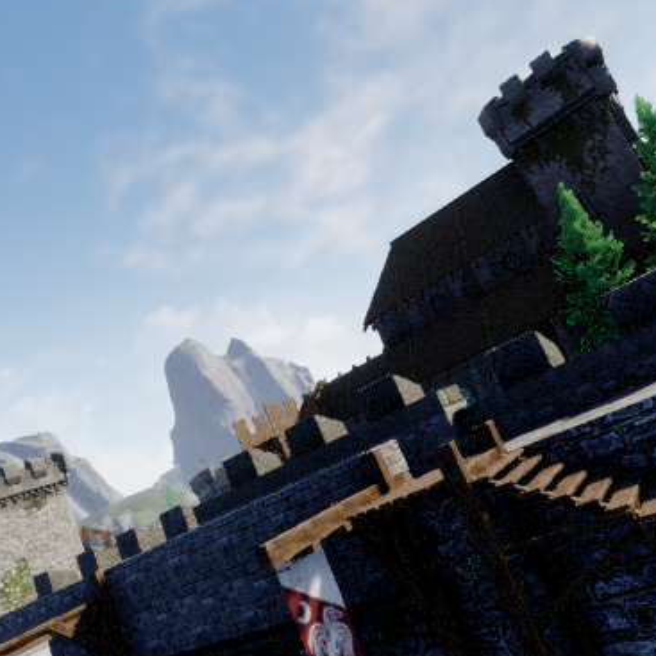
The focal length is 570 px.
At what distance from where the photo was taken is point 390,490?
10.6m

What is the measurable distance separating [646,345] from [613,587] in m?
5.05

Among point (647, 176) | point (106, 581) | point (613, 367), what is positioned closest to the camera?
point (613, 367)

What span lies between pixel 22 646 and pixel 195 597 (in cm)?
430

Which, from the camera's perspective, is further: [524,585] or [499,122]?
[499,122]

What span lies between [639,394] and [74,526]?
61293mm

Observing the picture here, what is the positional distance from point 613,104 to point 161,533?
34.4 meters

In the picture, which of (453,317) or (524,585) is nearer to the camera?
(524,585)

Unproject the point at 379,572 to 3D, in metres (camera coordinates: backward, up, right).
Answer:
(-10.98, -4.70, 1.03)

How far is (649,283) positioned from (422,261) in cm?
3047

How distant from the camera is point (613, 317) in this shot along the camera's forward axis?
12.1 metres

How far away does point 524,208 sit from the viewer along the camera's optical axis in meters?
36.9

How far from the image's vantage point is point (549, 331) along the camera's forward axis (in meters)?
33.1

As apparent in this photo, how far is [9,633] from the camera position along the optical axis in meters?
19.2

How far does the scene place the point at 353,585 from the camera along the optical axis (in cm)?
1136

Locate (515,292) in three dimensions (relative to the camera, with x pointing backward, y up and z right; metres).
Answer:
(-35.17, 2.26, 11.89)

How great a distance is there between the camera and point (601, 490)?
25.1 feet

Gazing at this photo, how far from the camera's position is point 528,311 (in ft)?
111

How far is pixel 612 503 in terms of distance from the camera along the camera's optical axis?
24.6ft

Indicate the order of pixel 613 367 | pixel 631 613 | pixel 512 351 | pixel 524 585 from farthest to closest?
1. pixel 512 351
2. pixel 613 367
3. pixel 524 585
4. pixel 631 613

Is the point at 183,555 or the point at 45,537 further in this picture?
the point at 45,537

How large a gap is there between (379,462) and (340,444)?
5.18 meters

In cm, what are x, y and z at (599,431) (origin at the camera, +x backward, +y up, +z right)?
(-895, -167, 440)
